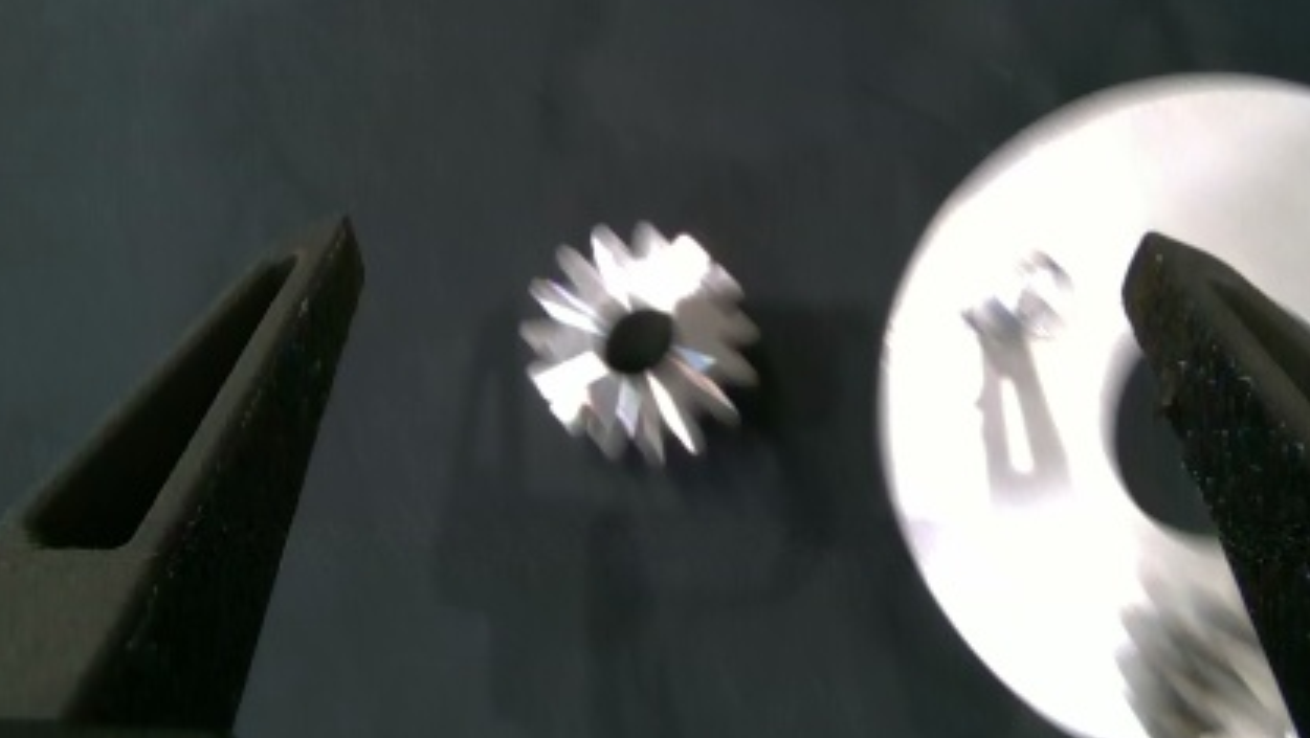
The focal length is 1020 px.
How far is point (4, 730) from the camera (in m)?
0.062
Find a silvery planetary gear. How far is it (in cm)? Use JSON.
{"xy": [642, 334], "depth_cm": 19.1}
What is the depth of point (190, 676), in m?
0.079
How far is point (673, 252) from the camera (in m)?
0.188
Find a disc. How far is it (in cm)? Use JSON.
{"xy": [1248, 164], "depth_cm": 20.2}
